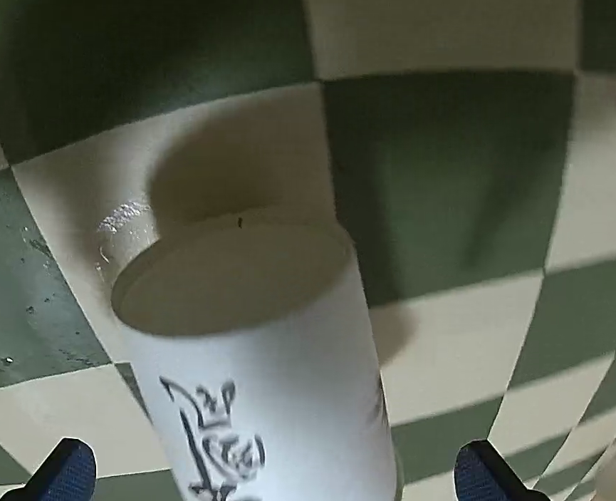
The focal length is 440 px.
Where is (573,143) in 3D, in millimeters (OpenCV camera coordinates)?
(85, -37, 119)

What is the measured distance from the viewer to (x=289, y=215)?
106mm

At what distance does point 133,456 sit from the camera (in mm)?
164

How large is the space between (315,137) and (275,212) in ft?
0.069

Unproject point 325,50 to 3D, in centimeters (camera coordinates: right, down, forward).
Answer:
(0.5, -4.5, 9.1)

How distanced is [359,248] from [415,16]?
0.066 metres

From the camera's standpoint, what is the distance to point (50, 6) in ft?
0.227

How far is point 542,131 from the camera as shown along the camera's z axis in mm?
115

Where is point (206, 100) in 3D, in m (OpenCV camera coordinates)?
(-0.022, -0.034, 0.091)

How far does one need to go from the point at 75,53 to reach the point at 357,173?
73 millimetres

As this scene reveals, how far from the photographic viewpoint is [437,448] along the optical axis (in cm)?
22.1

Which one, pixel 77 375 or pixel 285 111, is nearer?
pixel 285 111

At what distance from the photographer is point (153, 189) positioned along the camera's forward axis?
0.330 ft

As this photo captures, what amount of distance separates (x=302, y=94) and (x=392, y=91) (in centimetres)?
2.2

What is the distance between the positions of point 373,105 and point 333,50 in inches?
0.67

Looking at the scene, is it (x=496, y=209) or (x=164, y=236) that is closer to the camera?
(x=164, y=236)

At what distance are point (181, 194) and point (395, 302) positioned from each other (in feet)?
0.254

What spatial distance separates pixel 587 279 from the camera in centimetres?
16.1

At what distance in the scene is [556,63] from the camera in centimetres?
10.2

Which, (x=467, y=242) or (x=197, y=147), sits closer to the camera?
(x=197, y=147)

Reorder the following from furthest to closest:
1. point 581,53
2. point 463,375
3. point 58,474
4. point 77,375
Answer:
point 463,375, point 77,375, point 581,53, point 58,474

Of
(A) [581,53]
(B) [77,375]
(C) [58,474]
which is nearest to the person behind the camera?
(C) [58,474]

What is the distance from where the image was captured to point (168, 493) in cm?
19.0
